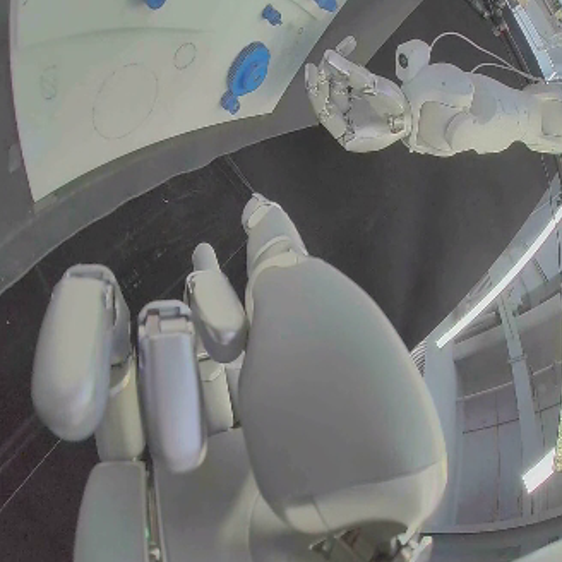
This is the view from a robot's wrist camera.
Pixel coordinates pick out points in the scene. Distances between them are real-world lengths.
From the spot at pixel (285, 76) to the spot at pixel (228, 103) it is 14.1 centimeters.
The depth at the spot at pixel (340, 158) is 78.6 centimeters.
Of the spot at pixel (316, 59) and the spot at pixel (95, 156), the camera is farther from the spot at pixel (316, 59).
As the crow flies, the spot at pixel (95, 156) to the spot at pixel (422, 203) is 89.7 centimeters.
The Euclidean distance from the spot at pixel (316, 59) to the spot at pixel (340, 158) measures 45.6 centimeters.
Of the spot at pixel (379, 168) and the spot at pixel (285, 76), the one in front from the camera's view is the spot at pixel (285, 76).
The spot at pixel (228, 103) appears at a camera distance of 26.0 centimeters.
In this image, the depth of the spot at pixel (422, 203) is roughly 73.0 centimeters.
